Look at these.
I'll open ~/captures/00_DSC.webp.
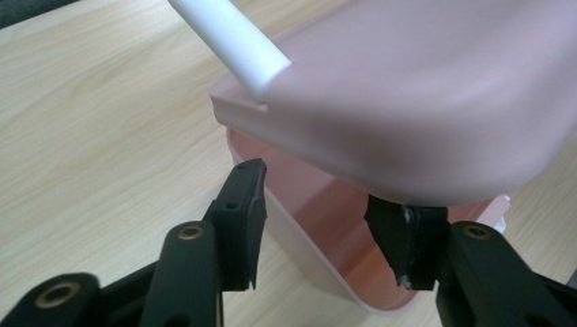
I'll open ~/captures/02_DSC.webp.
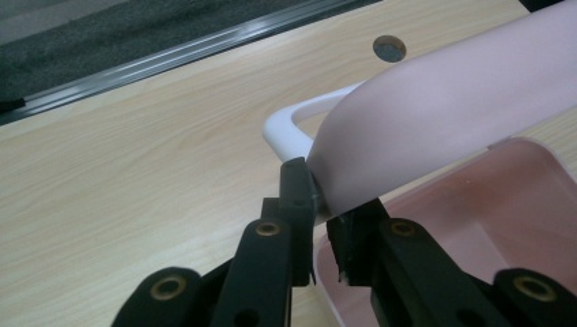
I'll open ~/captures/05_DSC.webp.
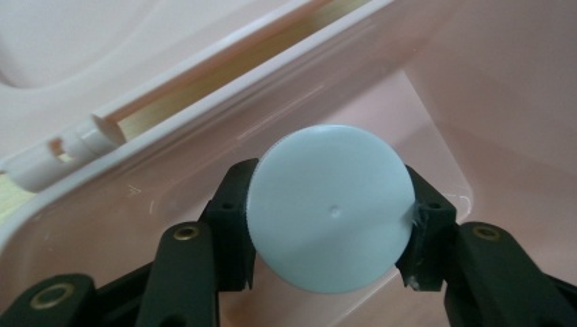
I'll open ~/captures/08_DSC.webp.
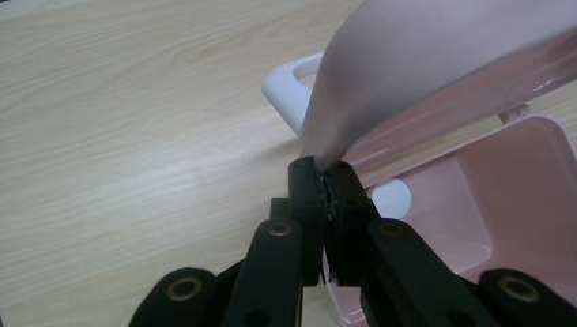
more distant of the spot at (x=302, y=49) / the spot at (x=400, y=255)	the spot at (x=302, y=49)
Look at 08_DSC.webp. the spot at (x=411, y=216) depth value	33.6 centimetres
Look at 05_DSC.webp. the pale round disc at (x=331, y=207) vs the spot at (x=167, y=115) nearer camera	the pale round disc at (x=331, y=207)
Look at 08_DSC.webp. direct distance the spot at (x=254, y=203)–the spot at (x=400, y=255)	26.6 centimetres
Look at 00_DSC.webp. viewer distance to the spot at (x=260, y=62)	9.3 centimetres
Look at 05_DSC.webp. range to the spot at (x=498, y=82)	16.4 centimetres
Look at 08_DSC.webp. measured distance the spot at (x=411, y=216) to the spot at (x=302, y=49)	23.0 centimetres
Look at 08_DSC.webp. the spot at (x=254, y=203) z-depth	32.1 centimetres
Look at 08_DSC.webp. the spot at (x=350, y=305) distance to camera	32.0 centimetres
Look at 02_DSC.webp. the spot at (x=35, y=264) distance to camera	30.3 centimetres
